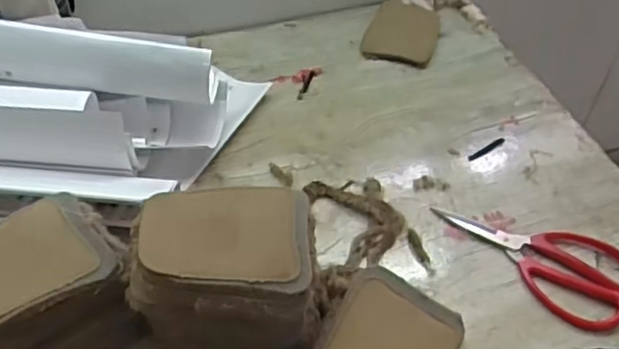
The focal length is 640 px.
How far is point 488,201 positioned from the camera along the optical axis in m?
0.668

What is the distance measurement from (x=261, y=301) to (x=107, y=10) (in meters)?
0.453

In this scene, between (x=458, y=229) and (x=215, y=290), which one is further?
(x=458, y=229)

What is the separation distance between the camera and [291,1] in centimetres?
87.6

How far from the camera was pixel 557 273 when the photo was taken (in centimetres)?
59.7

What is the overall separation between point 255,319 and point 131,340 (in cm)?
11.6

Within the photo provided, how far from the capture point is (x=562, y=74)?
1.222 meters

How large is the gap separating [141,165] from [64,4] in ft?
0.702

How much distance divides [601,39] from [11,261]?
42.91 inches

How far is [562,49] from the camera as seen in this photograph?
1194mm

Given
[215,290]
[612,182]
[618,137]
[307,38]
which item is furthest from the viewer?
[618,137]

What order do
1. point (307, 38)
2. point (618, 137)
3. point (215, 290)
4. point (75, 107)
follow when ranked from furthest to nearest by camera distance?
1. point (618, 137)
2. point (307, 38)
3. point (75, 107)
4. point (215, 290)

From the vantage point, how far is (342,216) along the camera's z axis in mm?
639

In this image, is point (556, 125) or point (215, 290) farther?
point (556, 125)

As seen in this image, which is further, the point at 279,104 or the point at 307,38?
the point at 307,38

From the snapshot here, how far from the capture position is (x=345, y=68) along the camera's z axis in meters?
0.815

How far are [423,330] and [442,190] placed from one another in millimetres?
221

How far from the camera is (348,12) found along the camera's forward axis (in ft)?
2.940

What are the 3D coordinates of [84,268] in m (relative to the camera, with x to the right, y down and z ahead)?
(-0.167, 0.070, 0.476)

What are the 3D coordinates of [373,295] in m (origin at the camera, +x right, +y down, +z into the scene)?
(0.050, 0.095, 0.502)

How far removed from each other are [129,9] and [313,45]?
0.761 ft

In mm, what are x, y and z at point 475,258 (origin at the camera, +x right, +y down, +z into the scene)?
(157, 79, 608)

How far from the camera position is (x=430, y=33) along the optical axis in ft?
2.772
